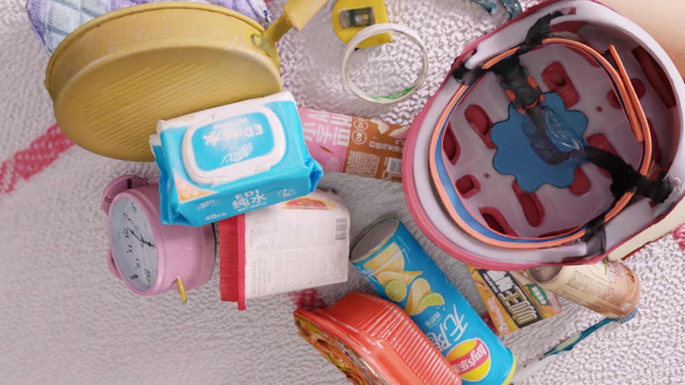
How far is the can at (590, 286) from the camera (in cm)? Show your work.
Edge pixels: (528, 268), (630, 313)
Real size: about 11.6 cm
Size in the image = sqrt((630 - 528)^2 + (313 - 268)^2) = 111 px
Focal length: about 620 px
Depth = focal length * real size / size in the image = 620 * 11.6 / 111 = 64.8 cm
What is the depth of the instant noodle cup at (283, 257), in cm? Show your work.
Edge pixels: (219, 266), (349, 230)
Real size: about 13.5 cm
Size in the image = sqrt((349 - 219)^2 + (266 - 230)^2) = 135 px
Depth = focal length * real size / size in the image = 620 * 13.5 / 135 = 62.0 cm
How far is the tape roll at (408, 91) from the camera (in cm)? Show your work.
Edge pixels: (341, 64), (429, 64)
Real size: about 8.6 cm
Size in the image = 429 - 341 = 88 px
Depth = focal length * real size / size in the image = 620 * 8.6 / 88 = 60.6 cm
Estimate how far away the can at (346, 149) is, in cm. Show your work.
Edge pixels: (298, 110), (408, 129)
Real size: about 11.2 cm
Size in the image = sqrt((408 - 298)^2 + (129 - 110)^2) = 112 px
Depth = focal length * real size / size in the image = 620 * 11.2 / 112 = 62.0 cm
